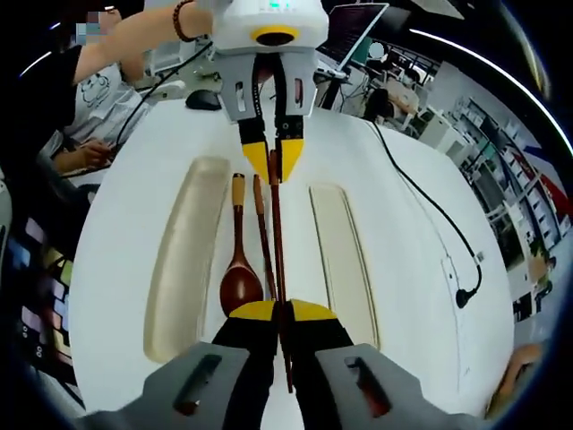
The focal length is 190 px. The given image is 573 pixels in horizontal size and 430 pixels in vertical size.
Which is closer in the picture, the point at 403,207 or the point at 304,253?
the point at 304,253

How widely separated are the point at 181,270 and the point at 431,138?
330.6 cm

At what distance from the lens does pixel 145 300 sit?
13.6 cm

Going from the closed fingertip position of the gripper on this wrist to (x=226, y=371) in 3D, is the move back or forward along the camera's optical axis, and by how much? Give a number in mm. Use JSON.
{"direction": "back", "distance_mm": 84}

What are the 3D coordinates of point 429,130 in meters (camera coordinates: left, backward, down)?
(-2.281, -2.099, -1.331)

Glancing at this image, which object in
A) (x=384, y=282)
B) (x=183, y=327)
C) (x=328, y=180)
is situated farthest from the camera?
(x=328, y=180)

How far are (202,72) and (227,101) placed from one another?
347.2 cm

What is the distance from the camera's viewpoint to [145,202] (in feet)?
0.638

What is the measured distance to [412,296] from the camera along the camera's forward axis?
0.656 ft

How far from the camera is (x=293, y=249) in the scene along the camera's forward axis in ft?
0.680

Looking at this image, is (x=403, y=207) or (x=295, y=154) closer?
(x=295, y=154)

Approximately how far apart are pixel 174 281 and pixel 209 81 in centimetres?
305.2

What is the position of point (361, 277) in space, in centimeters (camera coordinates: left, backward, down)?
(-9.2, -20.4, 7.4)

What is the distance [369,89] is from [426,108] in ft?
5.616

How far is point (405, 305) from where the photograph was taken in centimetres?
19.0

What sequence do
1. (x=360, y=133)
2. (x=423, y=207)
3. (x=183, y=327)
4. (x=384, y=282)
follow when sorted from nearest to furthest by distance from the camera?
(x=183, y=327) → (x=384, y=282) → (x=423, y=207) → (x=360, y=133)

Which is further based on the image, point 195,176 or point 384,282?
point 195,176

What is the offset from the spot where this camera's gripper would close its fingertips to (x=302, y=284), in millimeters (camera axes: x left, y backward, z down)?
(-7, -59, 17)

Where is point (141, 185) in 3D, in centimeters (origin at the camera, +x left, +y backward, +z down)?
(19.7, -20.5, -4.0)

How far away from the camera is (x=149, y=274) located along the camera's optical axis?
0.152 metres

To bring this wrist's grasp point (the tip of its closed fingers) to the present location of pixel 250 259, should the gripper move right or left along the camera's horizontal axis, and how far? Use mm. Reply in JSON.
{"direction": "left", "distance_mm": 47}

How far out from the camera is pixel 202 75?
229.2 centimetres

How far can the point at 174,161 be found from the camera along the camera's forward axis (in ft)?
0.791

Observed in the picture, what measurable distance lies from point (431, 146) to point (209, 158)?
10.384 ft

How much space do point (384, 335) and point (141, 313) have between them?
0.867 ft

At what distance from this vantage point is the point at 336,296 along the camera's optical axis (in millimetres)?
185

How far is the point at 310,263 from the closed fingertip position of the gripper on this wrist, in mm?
76
